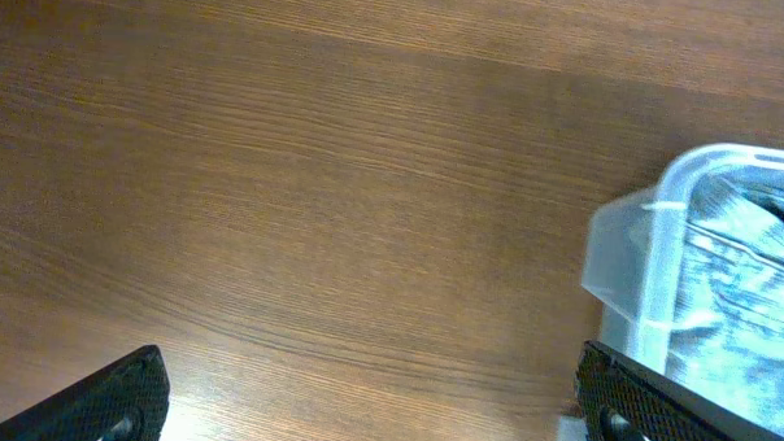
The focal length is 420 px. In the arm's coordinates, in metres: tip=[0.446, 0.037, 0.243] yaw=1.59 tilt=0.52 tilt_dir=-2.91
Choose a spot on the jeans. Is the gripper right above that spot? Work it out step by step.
Jeans: pixel (730, 335)
Spot straight below the gripper: (410, 275)
Offset right in the picture ~ 0.169 m
Offset up in the picture ~ -0.019 m
Picture right, in the arm's axes = (cos(yaw), sin(yaw)) = (cos(1.59), sin(1.59)) = (-0.019, 1.000)
Picture up, in the arm's axes = (-sin(yaw), cos(yaw)) = (-1.000, -0.019)
Move = offset right * picture right + offset up * picture up = 0.169 * (-0.019, 1.000) + (-0.019) * (-1.000, -0.019) = (0.016, 0.169) m
New position = tip + move = (0.446, 0.037) + (0.016, 0.169) = (0.462, 0.206) m
Distance to move = sqrt(0.016**2 + 0.169**2) = 0.170 m
Lined up (within 0.02 m)? 0.170 >= 0.02, so no
